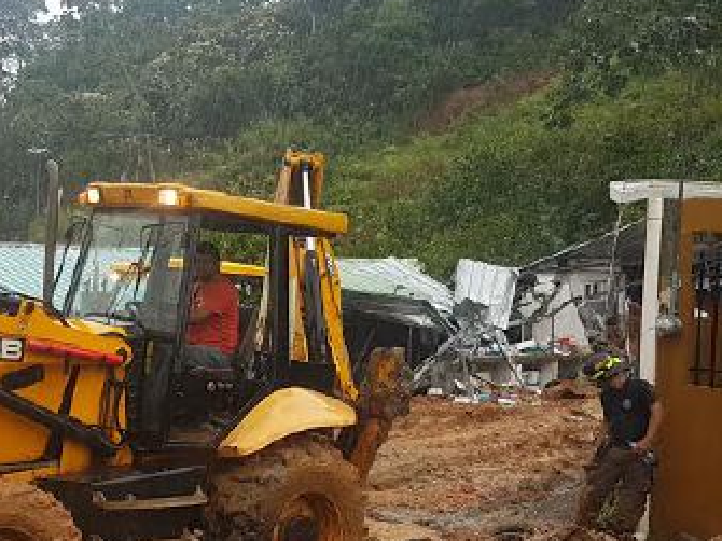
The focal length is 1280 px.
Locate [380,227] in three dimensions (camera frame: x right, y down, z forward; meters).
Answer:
(0.44, -1.01, 30.62)

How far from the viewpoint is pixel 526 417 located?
18.5 meters

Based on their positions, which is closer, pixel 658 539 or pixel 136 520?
pixel 136 520

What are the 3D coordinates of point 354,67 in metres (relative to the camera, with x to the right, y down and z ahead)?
(-0.24, -6.34, 40.66)

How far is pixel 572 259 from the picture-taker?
2397cm

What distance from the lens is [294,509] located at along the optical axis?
8.11 m

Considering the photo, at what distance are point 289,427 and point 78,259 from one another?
175cm

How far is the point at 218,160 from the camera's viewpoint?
1446 inches

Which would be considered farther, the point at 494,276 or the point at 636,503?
the point at 494,276

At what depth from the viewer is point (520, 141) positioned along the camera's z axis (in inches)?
1239

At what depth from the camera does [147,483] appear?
751 centimetres

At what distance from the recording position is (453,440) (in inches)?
656

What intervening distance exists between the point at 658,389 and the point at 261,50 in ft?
115

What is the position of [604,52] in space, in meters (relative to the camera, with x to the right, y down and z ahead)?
(6.06, -5.45, 33.38)

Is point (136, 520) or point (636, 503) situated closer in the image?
point (136, 520)

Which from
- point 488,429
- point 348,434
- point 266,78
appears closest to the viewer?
point 348,434

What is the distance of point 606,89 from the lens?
32.8 m

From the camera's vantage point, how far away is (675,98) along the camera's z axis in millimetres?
30170

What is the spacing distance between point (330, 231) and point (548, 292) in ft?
52.8

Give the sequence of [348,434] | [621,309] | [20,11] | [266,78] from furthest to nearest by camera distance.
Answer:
[20,11] → [266,78] → [621,309] → [348,434]

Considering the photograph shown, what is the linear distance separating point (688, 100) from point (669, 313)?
2067 cm

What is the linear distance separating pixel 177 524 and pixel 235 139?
3266 centimetres

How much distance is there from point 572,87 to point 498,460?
65.0ft
